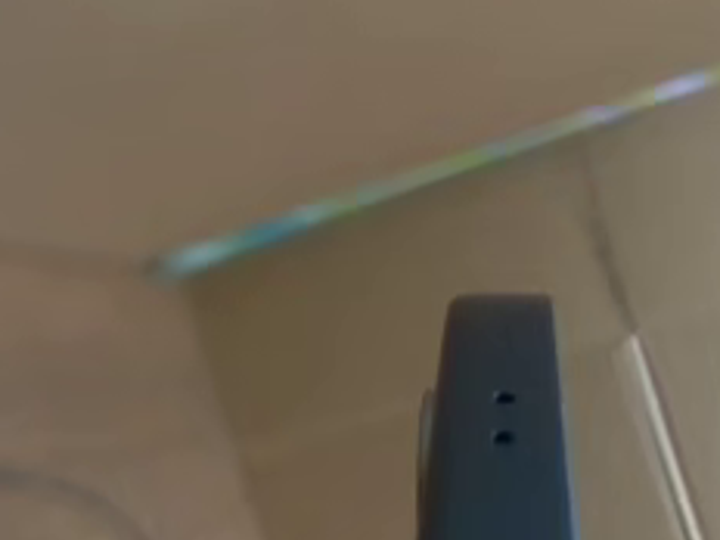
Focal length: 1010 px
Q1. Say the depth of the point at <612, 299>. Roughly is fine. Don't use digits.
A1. one hundred centimetres

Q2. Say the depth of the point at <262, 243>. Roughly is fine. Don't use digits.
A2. one hundred ten centimetres

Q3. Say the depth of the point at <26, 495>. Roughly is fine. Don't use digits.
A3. seventy-six centimetres

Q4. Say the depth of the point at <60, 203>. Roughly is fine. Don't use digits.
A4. eighty-one centimetres

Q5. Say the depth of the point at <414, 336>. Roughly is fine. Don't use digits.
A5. one hundred five centimetres

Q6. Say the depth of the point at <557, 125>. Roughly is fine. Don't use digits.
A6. one hundred one centimetres

